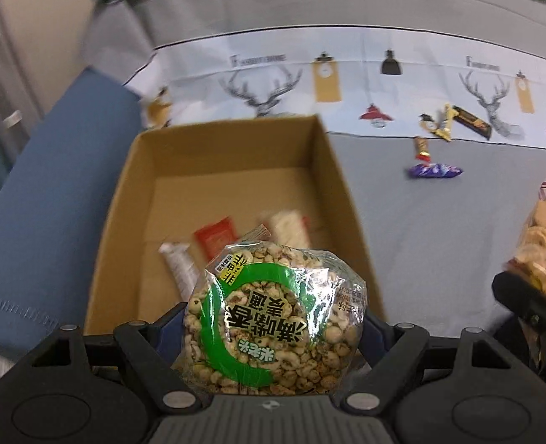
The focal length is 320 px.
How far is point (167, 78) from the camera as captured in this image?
0.633m

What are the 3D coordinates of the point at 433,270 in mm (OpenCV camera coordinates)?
(239, 70, 419)

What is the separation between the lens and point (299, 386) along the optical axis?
0.362 ft

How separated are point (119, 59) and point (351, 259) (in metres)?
0.612

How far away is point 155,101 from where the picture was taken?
614 millimetres

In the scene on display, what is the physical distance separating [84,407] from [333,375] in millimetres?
93

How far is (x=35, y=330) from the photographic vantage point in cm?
23.9

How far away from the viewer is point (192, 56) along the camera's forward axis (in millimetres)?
617

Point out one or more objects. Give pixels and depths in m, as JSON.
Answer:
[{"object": "white packet", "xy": [179, 266], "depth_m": 0.391}, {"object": "puff bag", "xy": [272, 322], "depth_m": 0.119}, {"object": "purple bar", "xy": [434, 171], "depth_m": 0.526}, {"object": "pale packet", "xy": [291, 228], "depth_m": 0.398}, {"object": "small red candy", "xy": [423, 150], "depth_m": 0.574}, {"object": "grey worktop", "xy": [451, 247], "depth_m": 0.442}]

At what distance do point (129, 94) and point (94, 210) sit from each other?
301mm

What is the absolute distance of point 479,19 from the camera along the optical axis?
22.65 inches

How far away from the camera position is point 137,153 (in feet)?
1.391

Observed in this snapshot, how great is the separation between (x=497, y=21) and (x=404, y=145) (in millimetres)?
544

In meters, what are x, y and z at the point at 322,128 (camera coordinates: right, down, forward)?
(0.070, -0.133, 0.429)

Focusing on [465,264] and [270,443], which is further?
[465,264]

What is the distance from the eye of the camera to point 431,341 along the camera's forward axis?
8.6 cm

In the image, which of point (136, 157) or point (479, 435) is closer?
point (479, 435)
